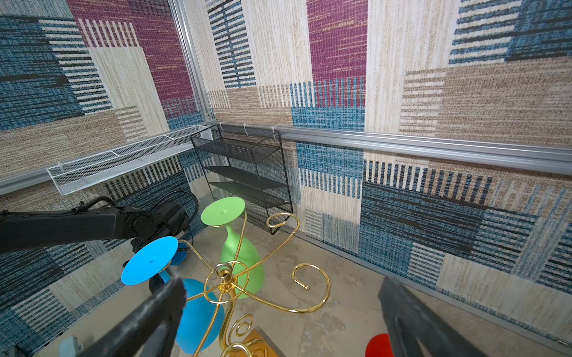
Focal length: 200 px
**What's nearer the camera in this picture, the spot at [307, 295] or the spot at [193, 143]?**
spot at [307, 295]

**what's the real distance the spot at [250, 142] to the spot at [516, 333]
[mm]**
801

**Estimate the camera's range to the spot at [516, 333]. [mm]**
438

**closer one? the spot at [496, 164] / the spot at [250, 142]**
spot at [496, 164]

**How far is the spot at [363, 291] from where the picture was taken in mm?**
555

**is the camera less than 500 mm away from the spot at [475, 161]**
yes

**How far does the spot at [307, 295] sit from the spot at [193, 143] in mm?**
593

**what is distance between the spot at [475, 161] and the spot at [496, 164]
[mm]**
26

